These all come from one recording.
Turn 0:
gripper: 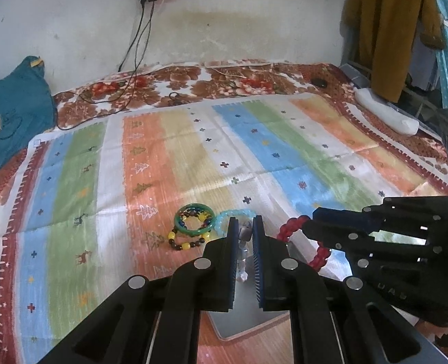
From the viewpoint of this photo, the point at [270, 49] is 968 mm away.
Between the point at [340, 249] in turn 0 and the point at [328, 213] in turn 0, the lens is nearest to the point at [340, 249] in turn 0.
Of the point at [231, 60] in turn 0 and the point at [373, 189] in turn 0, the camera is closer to the point at [373, 189] in turn 0.
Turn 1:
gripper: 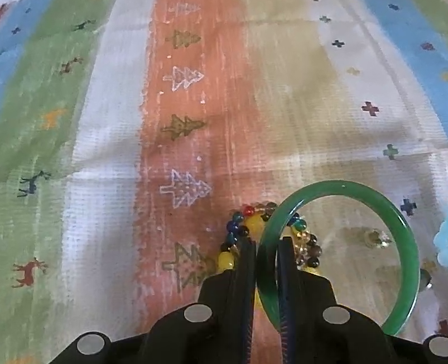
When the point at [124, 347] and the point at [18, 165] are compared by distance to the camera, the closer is the point at [124, 347].
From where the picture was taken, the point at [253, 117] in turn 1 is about 325 mm away.
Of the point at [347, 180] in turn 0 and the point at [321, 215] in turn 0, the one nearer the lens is the point at [321, 215] in turn 0.
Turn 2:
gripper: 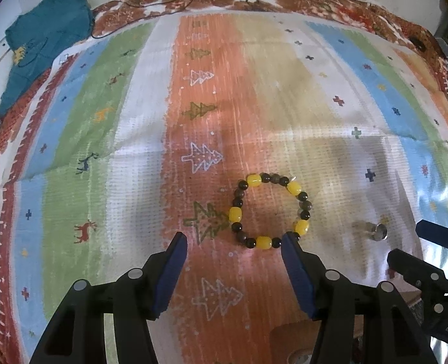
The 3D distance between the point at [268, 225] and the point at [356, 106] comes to 219 mm.
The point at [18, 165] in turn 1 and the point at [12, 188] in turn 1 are 27 mm apart.
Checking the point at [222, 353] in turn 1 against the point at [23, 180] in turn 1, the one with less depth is the point at [222, 353] in turn 1.
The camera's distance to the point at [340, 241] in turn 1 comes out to 260 mm.
